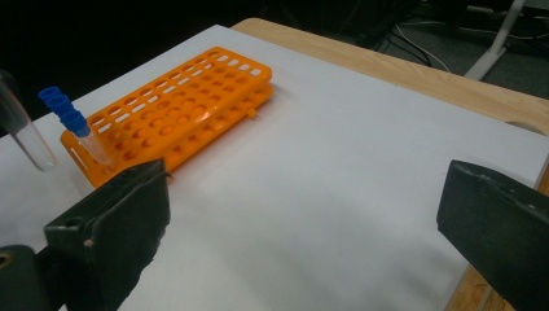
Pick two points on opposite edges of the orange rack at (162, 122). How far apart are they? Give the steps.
Actual size ≈ 24.0 cm
Edge pixels: (82, 170), (265, 67)
Size in pixels = √((265 - 82)² + (170 - 67)²) = 210 px
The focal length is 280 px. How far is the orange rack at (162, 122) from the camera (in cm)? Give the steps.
Distance from the camera = focal length · actual size / size in pixels = 280 · 24.0 / 210 = 32.0 cm
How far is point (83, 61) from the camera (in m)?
0.773
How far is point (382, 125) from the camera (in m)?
0.340
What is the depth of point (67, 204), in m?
0.318
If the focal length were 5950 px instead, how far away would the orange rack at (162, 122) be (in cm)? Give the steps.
Distance from the camera = focal length · actual size / size in pixels = 5950 · 24.0 / 210 = 680.0 cm
